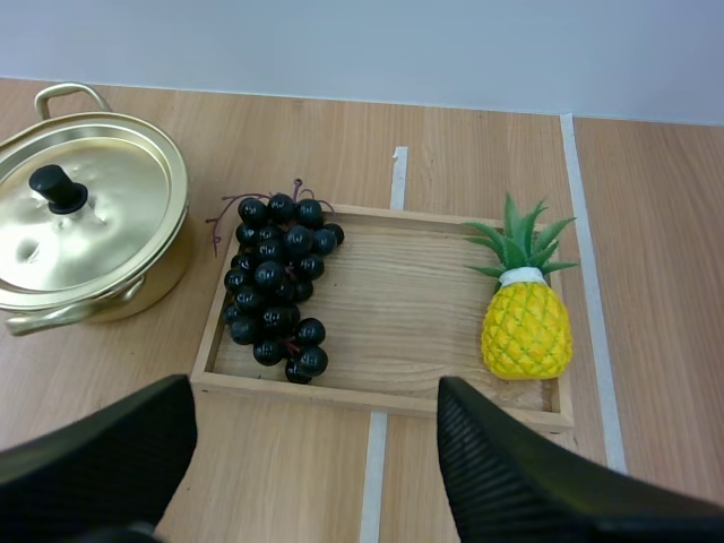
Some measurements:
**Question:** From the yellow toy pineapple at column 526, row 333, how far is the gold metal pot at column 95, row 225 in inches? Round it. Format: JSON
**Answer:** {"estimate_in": 12}

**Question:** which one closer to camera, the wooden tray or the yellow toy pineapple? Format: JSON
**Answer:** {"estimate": "yellow toy pineapple"}

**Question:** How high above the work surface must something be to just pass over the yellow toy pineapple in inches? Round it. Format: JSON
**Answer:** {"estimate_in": 3}

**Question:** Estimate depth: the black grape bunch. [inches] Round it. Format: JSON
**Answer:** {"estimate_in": 12}

